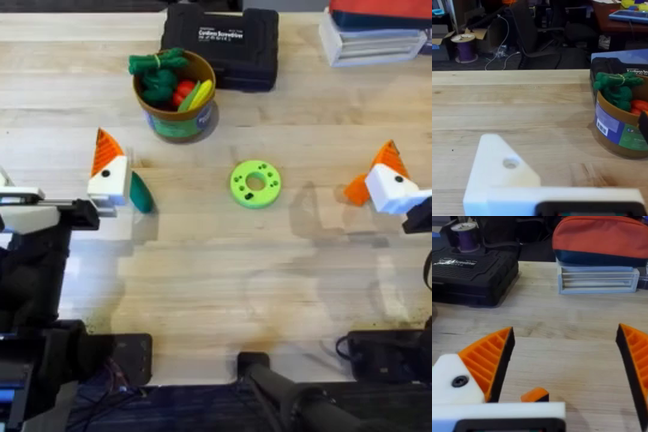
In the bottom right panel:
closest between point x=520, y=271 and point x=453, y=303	point x=453, y=303
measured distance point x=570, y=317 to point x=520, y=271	24 centimeters
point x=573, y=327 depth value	42 centimeters
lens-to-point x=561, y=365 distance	36 centimeters
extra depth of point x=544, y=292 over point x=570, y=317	8 centimeters
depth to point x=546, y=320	44 centimeters
